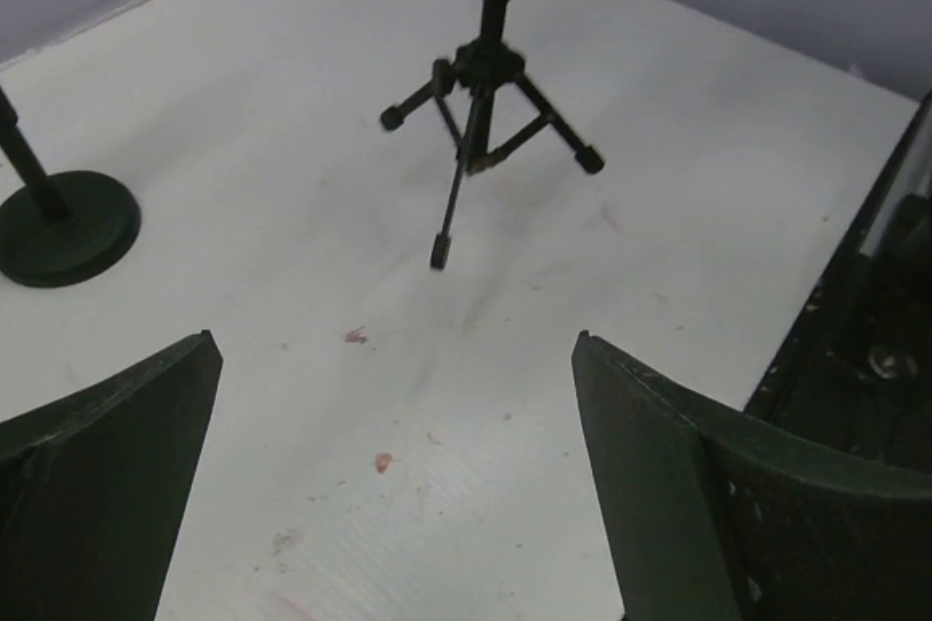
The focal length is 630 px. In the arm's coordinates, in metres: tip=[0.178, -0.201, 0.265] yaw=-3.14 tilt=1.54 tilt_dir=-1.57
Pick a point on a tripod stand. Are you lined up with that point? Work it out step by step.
Tripod stand: pixel (486, 63)
Spot straight below the gripper: (400, 587)
Error right in the picture ≈ 0.046 m
Error up in the picture ≈ 0.246 m
Picture right, in the arm's axes = (cos(yaw), sin(yaw)) = (cos(-3.14), sin(-3.14)) = (-1.000, -0.002)
Picture up, in the arm's axes = (-sin(yaw), cos(yaw)) = (0.002, -1.000)
Move = error right * picture right + error up * picture up = 0.046 * (-1.000, -0.002) + 0.246 * (0.002, -1.000) = (-0.046, -0.246) m
New position = tip + move = (0.178, -0.201) + (-0.046, -0.246) = (0.132, -0.447) m
Distance to move = sqrt((-0.046)^2 + (-0.246)^2) = 0.250 m
Lined up (within 0.02 m)? 0.250 >= 0.02, so no
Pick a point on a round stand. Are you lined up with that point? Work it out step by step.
Round stand: pixel (42, 253)
Spot straight below the gripper: (400, 587)
Error right in the picture ≈ -0.268 m
Error up in the picture ≈ 0.218 m
Picture right, in the arm's axes = (cos(yaw), sin(yaw)) = (cos(-3.14), sin(-3.14)) = (-1.000, -0.002)
Picture up, in the arm's axes = (-sin(yaw), cos(yaw)) = (0.002, -1.000)
Move = error right * picture right + error up * picture up = -0.268 * (-1.000, -0.002) + 0.218 * (0.002, -1.000) = (0.268, -0.217) m
New position = tip + move = (0.178, -0.201) + (0.268, -0.217) = (0.446, -0.418) m
Distance to move = sqrt(0.268^2 + (-0.217)^2) = 0.345 m
Lined up (within 0.02 m)? 0.345 >= 0.02, so no
